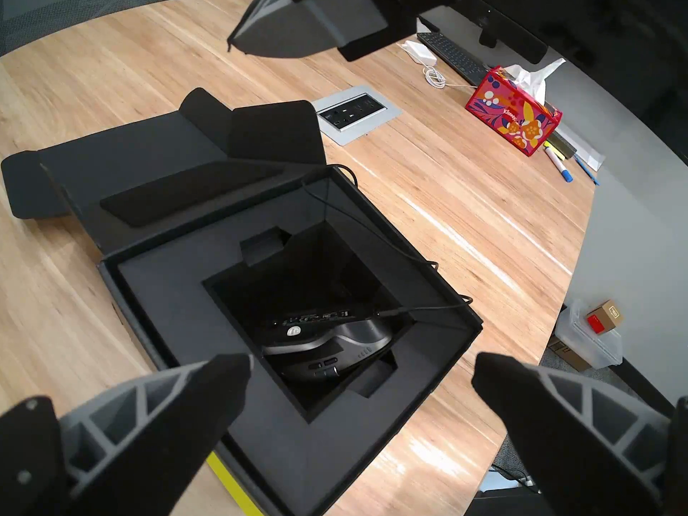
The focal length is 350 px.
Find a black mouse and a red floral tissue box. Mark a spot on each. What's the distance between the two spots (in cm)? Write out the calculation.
Black mouse: at (326, 350), depth ≈ 26.0 cm
Red floral tissue box: at (512, 116), depth ≈ 88.0 cm
Offset across the image ≈ 61.8 cm
Depth offset = 88.0 - 26.0 = 62.0 cm
Straight-line distance = sqrt(offset across the image^2 + depth offset^2) = sqrt(61.8^2 + 62.0^2) = 87.5 cm
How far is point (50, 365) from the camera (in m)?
0.282
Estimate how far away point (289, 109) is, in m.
0.352
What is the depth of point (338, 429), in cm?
22.2
